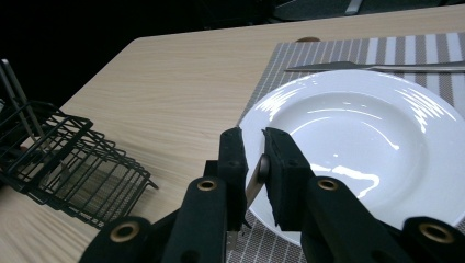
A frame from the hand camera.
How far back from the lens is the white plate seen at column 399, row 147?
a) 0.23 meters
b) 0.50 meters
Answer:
a) 0.23 meters
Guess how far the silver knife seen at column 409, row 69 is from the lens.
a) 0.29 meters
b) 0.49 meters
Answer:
a) 0.29 meters
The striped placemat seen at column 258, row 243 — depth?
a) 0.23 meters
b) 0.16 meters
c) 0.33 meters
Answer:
a) 0.23 meters
